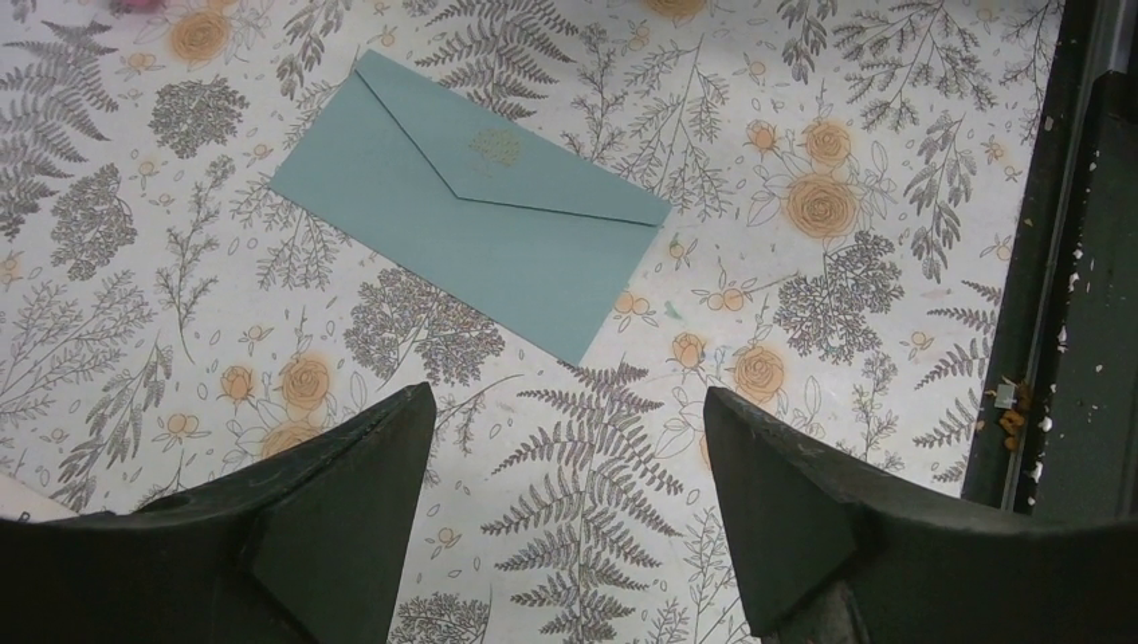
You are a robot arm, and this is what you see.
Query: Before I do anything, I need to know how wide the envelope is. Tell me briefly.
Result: Looks like 4.3 inches.
